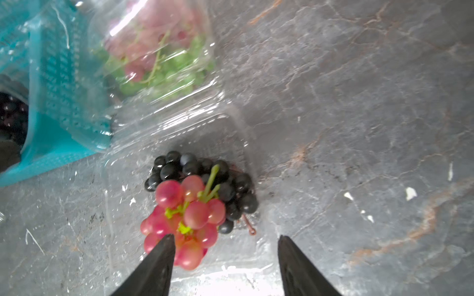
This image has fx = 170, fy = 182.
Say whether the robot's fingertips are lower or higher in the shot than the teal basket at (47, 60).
Lower.

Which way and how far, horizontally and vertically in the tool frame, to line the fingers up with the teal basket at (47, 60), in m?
Left 0.192m, up 0.088m.

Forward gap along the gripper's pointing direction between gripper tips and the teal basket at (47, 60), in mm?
130mm.

